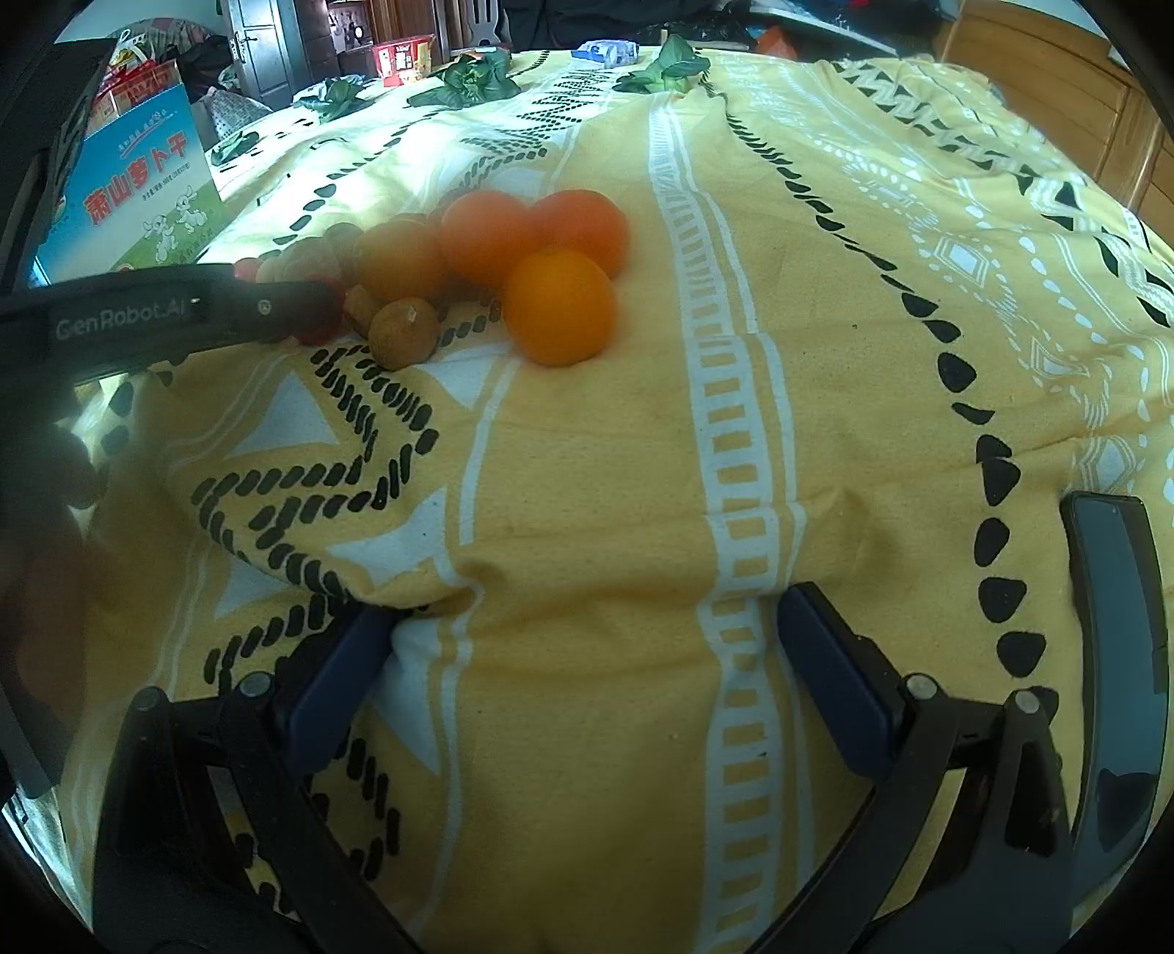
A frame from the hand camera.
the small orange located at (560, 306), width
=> 3.4 centimeters
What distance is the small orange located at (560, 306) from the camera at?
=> 12.7 centimeters
